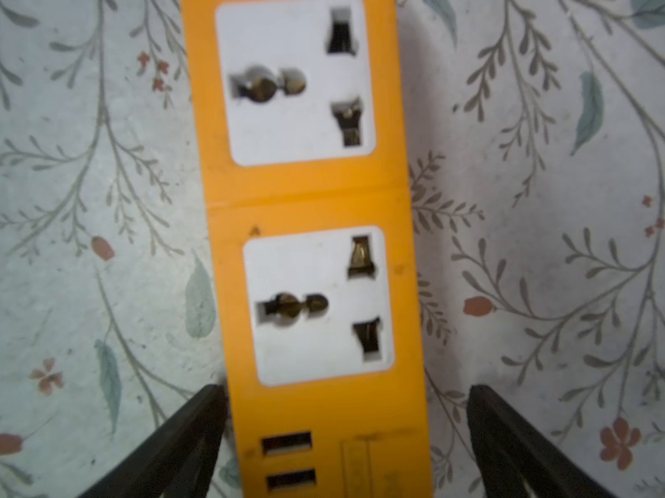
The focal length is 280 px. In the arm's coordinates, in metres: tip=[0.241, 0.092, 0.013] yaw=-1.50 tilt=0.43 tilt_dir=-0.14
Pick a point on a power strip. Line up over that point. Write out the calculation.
Power strip: at (293, 64)
Going straight down, the gripper lands at: (348, 402)
Gap right in the image ≈ -0.017 m
Gap up in the image ≈ 0.092 m
Image right, in the arm's axes = (cos(yaw), sin(yaw)) = (cos(-1.50), sin(-1.50)) = (0.071, -0.997)
Image up, in the arm's axes = (-sin(yaw), cos(yaw)) = (0.997, 0.071)
Move = gap right * image right + gap up * image up = -0.017 * (0.071, -0.997) + 0.092 * (0.997, 0.071) = (0.091, 0.023) m
New position = tip + move = (0.241, 0.092) + (0.091, 0.023) = (0.332, 0.115) m
Length of the move = sqrt(0.091^2 + 0.023^2) = 0.094 m
Already lined up (within 0.02 m)? 0.094 >= 0.02, so no
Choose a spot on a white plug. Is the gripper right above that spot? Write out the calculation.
White plug: at (279, 38)
Going straight down, the gripper lands at: (348, 402)
Gap right in the image ≈ -0.020 m
Gap up in the image ≈ 0.099 m
Image right, in the arm's axes = (cos(yaw), sin(yaw)) = (cos(-1.50), sin(-1.50)) = (0.071, -0.997)
Image up, in the arm's axes = (-sin(yaw), cos(yaw)) = (0.997, 0.071)
Move = gap right * image right + gap up * image up = -0.020 * (0.071, -0.997) + 0.099 * (0.997, 0.071) = (0.097, 0.027) m
New position = tip + move = (0.241, 0.092) + (0.097, 0.027) = (0.338, 0.119) m
Length of the move = sqrt(0.097^2 + 0.027^2) = 0.101 m
Lined up (within 0.02 m)? 0.101 >= 0.02, so no
